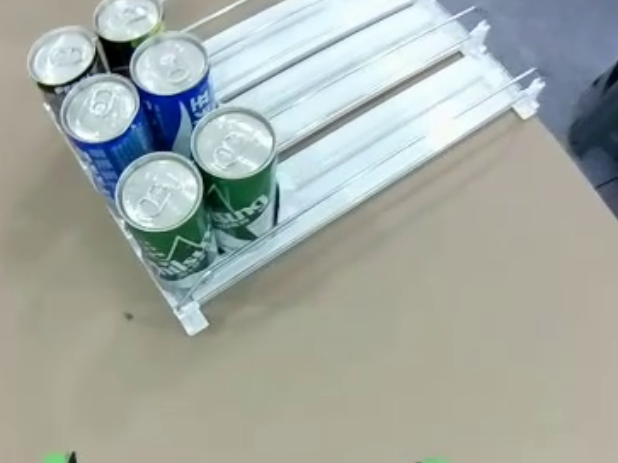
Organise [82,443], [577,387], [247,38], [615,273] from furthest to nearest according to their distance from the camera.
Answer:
[247,38], [615,273], [577,387], [82,443]

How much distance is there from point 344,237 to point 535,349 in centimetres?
18.3

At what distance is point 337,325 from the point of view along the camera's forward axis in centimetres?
47.2

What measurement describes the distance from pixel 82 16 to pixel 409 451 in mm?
514

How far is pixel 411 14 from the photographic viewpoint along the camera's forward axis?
58.4 cm

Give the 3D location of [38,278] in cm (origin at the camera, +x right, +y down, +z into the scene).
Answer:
(-22.4, 3.6, 47.3)

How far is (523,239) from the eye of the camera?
20.04 inches

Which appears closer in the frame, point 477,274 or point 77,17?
point 477,274

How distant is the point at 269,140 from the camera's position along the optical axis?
0.371 meters

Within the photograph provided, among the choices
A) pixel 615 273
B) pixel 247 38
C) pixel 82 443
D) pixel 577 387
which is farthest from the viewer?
pixel 247 38

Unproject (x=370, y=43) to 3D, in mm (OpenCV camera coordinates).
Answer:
(61, -180, 567)

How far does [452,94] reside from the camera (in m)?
0.549

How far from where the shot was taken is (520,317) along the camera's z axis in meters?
0.483

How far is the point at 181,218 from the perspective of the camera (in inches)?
13.75

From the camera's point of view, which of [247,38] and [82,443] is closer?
[82,443]

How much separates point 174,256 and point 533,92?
0.363 m

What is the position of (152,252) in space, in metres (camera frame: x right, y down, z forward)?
(-0.100, 0.013, 0.382)

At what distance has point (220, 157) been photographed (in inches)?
14.32

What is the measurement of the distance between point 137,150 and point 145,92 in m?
0.040

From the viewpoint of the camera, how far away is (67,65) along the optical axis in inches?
15.83

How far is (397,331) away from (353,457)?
0.104 metres

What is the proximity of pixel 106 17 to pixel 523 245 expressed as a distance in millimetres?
382
